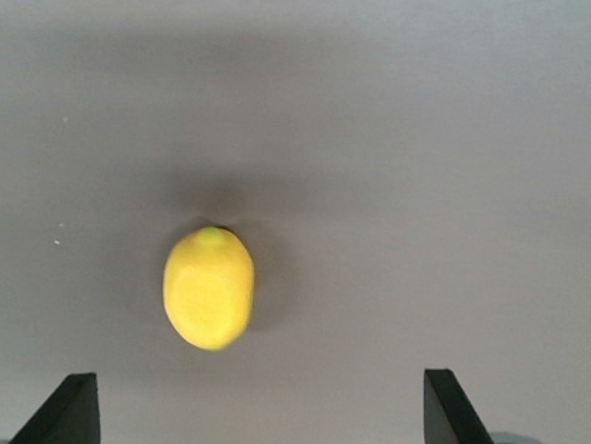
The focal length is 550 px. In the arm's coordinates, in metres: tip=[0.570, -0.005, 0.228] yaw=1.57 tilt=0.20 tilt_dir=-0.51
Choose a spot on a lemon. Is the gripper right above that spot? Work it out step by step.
Lemon: pixel (210, 276)
Spot straight below the gripper: (311, 167)
Offset right in the picture ≈ -0.065 m
Offset up in the picture ≈ -0.062 m
Picture right, in the arm's axes = (cos(yaw), sin(yaw)) = (cos(1.57), sin(1.57)) = (0.001, 1.000)
Picture up, in the arm's axes = (-sin(yaw), cos(yaw)) = (-1.000, 0.001)
Move = offset right · picture right + offset up · picture up = -0.065 · (0.001, 1.000) + (-0.062) · (-1.000, 0.001) = (0.062, -0.065) m
Target = tip + move = (0.570, -0.005) + (0.062, -0.065) = (0.632, -0.070) m
Length of the move = √(0.062² + (-0.065)²) = 0.090 m
Lined up (within 0.02 m)? 0.090 ≥ 0.02, so no
